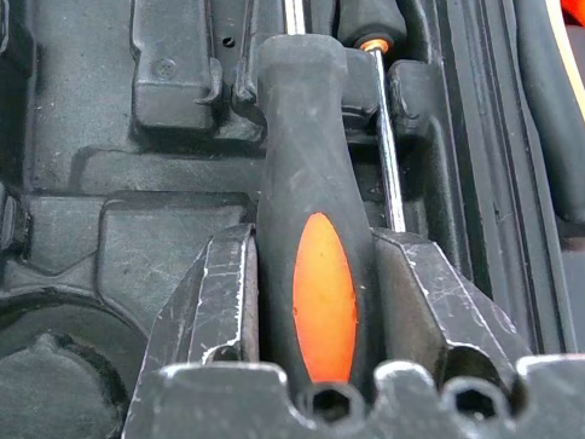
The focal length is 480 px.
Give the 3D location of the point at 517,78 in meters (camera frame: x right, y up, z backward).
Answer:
(0.061, 0.038, -0.131)

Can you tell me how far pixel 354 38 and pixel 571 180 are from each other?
71 mm

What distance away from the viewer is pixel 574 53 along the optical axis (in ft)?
0.490

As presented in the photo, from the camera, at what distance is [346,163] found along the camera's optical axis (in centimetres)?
9.1

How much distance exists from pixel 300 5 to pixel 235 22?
0.020 metres

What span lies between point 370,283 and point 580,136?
0.084 meters

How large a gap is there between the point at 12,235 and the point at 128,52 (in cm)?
6.4

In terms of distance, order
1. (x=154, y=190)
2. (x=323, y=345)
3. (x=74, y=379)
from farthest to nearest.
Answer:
(x=154, y=190)
(x=74, y=379)
(x=323, y=345)

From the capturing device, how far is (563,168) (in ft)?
0.416

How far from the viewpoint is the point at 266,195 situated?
0.290 feet

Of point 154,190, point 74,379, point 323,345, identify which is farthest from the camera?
point 154,190

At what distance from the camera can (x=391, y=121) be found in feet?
0.432

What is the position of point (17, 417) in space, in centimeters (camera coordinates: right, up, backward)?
(-5.9, -4.2, -9.8)

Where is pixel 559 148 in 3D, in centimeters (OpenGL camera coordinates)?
(7.1, 1.9, -12.8)

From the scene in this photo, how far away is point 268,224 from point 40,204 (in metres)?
0.064

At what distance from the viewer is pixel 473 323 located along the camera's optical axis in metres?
0.065

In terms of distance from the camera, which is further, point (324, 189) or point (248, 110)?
point (248, 110)

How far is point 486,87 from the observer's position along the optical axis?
132 millimetres

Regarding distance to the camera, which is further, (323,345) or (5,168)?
(5,168)

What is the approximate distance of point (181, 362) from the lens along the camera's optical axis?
0.057 m

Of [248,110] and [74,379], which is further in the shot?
[248,110]

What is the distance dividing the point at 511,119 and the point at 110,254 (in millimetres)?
108

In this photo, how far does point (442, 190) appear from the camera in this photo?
0.406 feet
